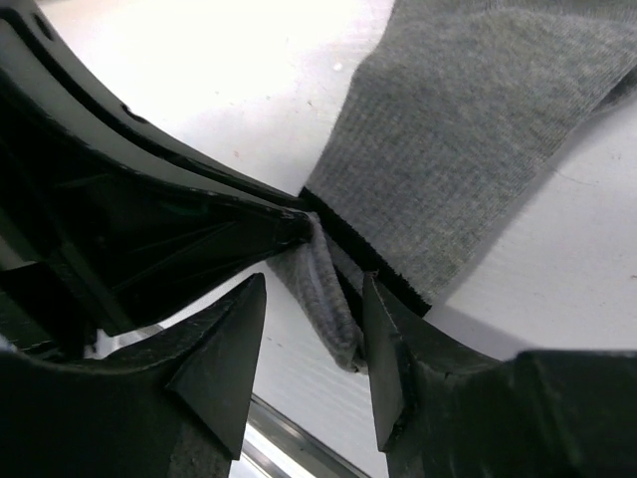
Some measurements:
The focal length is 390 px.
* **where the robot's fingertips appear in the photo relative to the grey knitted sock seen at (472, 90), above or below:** Below.
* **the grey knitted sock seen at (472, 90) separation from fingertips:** 95 mm.
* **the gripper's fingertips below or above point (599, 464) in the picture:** Above.
